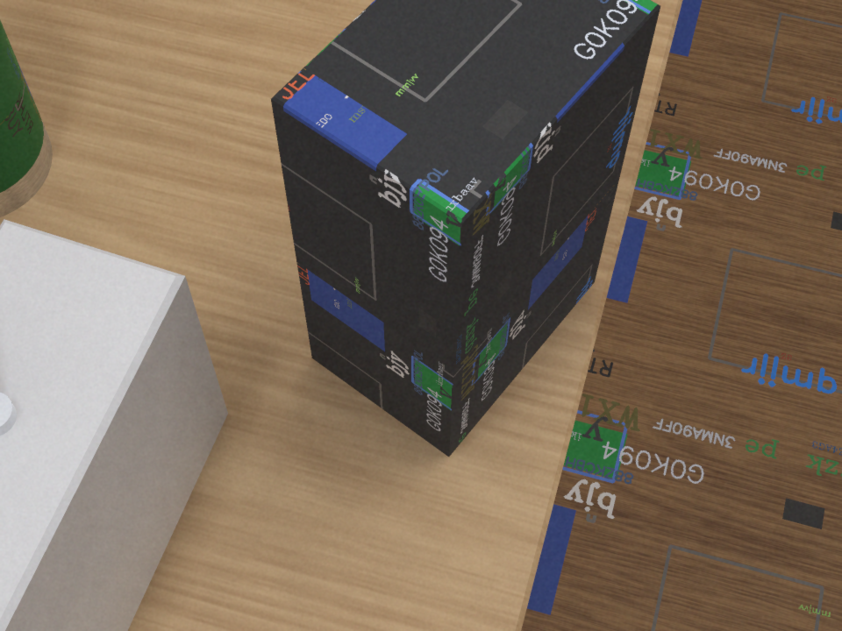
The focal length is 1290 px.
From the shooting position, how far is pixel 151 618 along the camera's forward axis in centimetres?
45.9

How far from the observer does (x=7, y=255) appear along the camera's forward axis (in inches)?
15.96

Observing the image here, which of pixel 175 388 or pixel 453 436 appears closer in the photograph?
pixel 175 388

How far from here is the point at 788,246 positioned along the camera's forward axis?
5.259 ft

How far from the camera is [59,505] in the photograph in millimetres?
366

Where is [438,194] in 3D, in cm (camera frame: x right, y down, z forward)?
(0.5, -3.3, 34.9)

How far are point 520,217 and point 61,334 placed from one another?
14.3cm

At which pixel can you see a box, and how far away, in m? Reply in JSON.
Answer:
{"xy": [455, 190], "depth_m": 0.350}

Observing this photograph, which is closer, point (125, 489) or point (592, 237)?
point (125, 489)

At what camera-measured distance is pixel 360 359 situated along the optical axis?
0.474 meters

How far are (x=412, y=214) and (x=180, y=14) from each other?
0.280 metres

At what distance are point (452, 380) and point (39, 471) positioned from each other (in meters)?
0.136

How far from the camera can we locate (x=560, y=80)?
36.8 cm

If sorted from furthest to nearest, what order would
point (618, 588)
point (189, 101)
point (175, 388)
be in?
point (618, 588), point (189, 101), point (175, 388)

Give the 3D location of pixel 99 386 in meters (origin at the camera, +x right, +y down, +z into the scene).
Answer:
(-0.095, 0.021, 0.384)

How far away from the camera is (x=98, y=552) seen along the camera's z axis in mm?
403

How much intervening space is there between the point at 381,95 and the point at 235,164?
0.201 m

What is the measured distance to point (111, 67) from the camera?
57.9 centimetres
